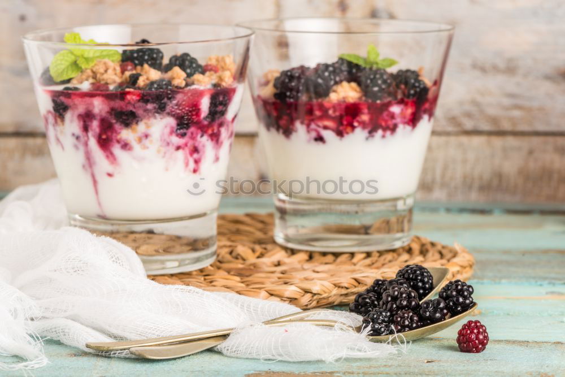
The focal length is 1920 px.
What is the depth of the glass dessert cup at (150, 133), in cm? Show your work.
Edge pixels: (149, 23), (149, 274)
True size across the view ≈ 10.2 cm
Apparent size = 274 - 23 = 251 px
Depth = focal length · true size / apparent size = 1920 · 10.2 / 251 = 78.0 cm
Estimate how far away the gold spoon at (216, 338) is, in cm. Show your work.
Edge pixels: (90, 349), (448, 270)
True size across the view ≈ 13.7 cm
Apparent size = √((448 - 90)² + (349 - 270)²) = 367 px
Depth = focal length · true size / apparent size = 1920 · 13.7 / 367 = 71.7 cm
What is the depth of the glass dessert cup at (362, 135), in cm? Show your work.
Edge pixels: (349, 18), (349, 251)
True size across the view ≈ 9.9 cm
Apparent size = 251 - 18 = 233 px
Depth = focal length · true size / apparent size = 1920 · 9.9 / 233 = 81.6 cm
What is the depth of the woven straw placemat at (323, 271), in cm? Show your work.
Edge pixels: (151, 278), (473, 257)
True size across the view ≈ 13.5 cm
Apparent size = √((473 - 151)² + (278 - 257)²) = 323 px
Depth = focal length · true size / apparent size = 1920 · 13.5 / 323 = 80.2 cm
